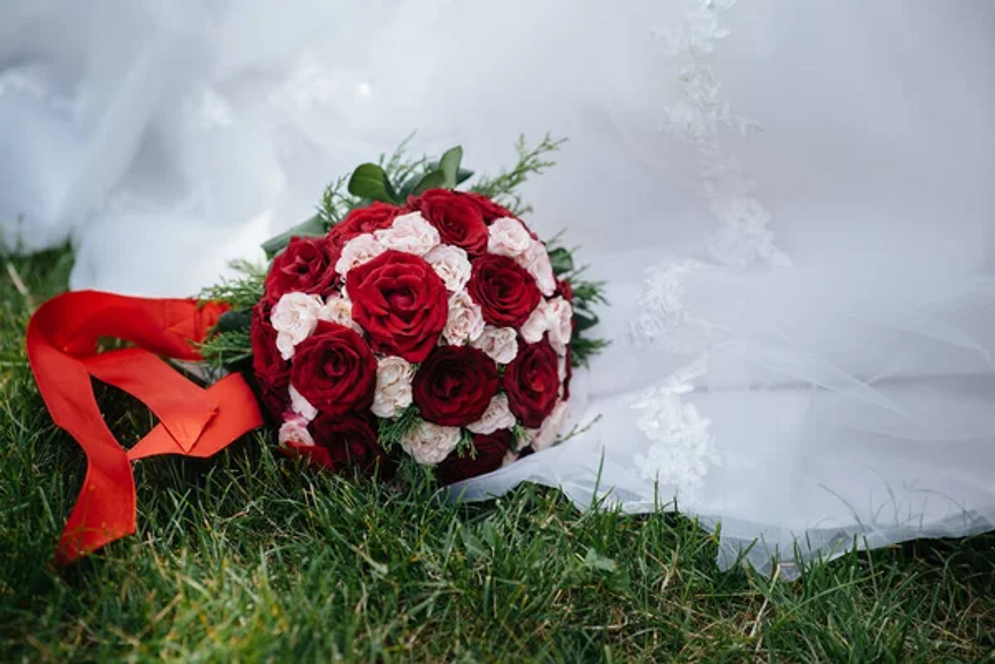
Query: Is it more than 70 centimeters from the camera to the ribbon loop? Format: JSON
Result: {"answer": true}
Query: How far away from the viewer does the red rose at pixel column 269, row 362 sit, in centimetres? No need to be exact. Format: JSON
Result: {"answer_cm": 91}
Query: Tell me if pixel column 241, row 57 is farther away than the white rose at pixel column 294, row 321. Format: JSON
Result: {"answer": true}
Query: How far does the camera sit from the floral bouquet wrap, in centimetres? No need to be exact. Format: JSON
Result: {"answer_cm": 86}
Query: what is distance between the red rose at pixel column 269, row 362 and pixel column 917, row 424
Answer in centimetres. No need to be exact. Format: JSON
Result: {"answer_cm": 45}
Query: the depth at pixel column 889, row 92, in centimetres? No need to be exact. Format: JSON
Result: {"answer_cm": 97}
